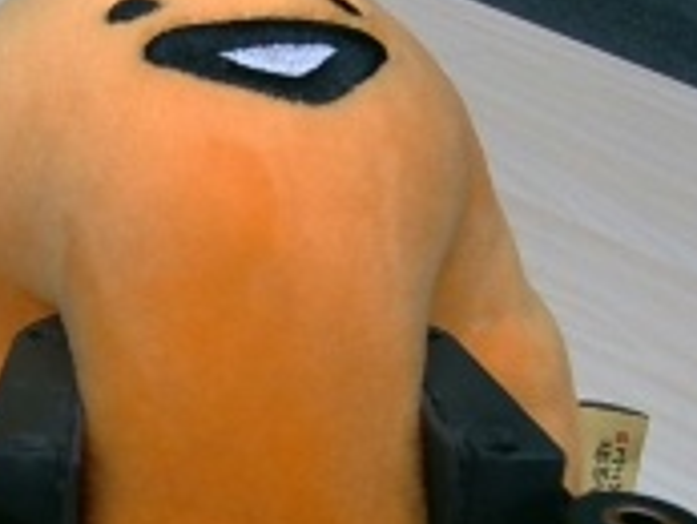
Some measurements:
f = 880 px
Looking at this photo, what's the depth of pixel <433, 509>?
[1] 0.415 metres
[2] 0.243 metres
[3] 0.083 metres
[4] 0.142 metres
3
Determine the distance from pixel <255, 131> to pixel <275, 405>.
0.025 metres
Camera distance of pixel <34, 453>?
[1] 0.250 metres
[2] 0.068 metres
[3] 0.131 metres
2
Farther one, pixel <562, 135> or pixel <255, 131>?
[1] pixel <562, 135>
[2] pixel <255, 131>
1
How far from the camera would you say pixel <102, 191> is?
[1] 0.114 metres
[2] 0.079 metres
2
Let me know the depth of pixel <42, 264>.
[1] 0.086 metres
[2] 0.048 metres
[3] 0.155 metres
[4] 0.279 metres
1
